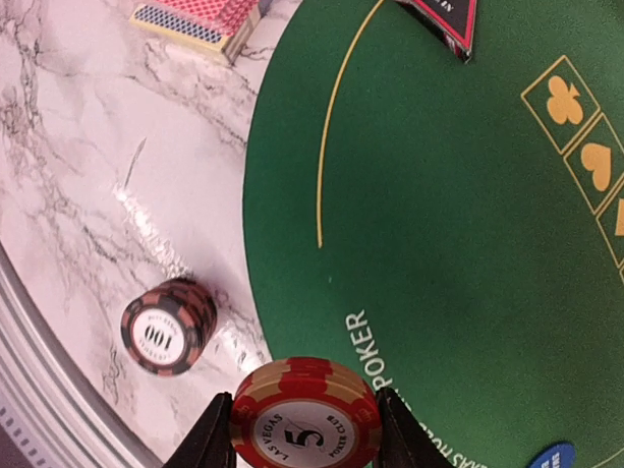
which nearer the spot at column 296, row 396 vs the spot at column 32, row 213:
spot at column 296, row 396
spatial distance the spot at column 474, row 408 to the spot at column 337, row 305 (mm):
110
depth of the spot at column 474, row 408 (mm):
178
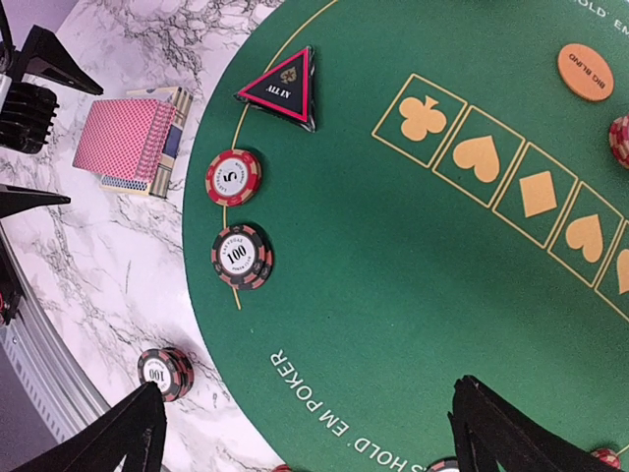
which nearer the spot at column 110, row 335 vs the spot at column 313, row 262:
spot at column 313, row 262
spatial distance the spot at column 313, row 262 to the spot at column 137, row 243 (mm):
152
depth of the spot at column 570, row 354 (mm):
161
